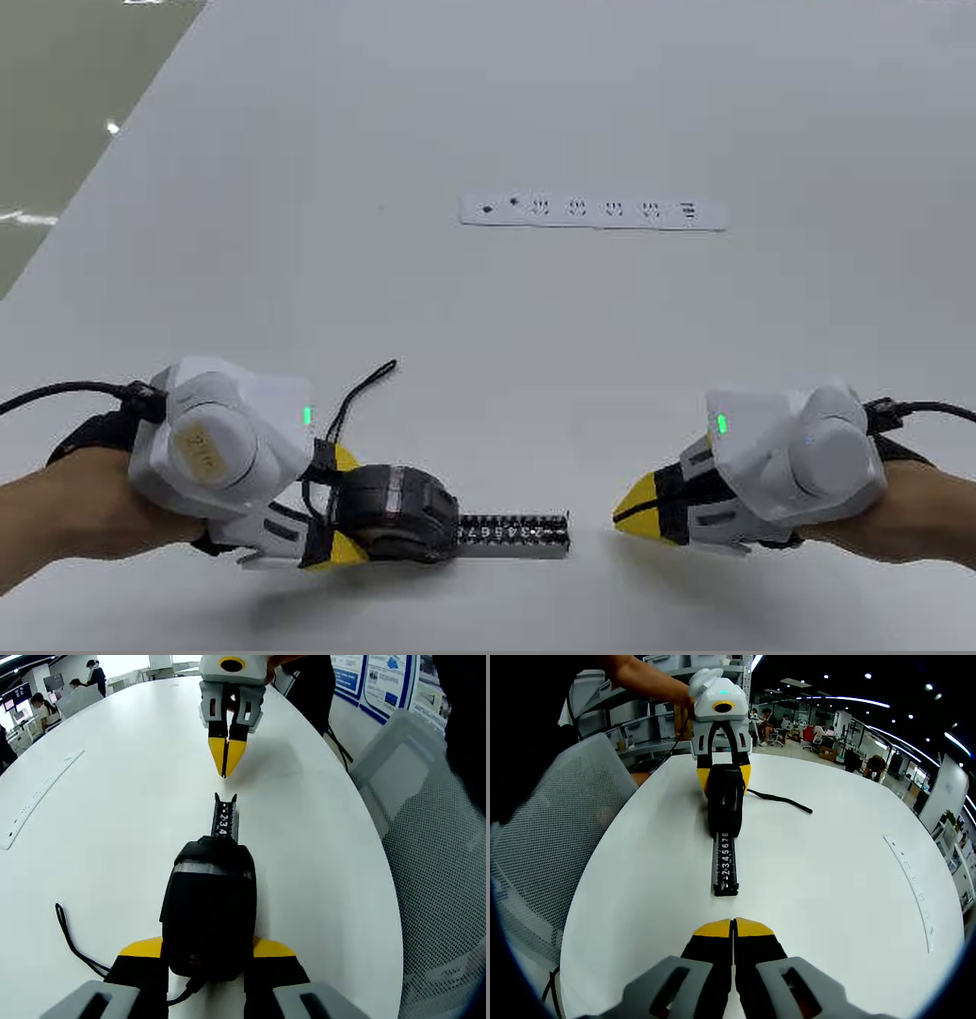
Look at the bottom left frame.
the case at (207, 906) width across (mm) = 43
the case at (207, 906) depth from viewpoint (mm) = 90
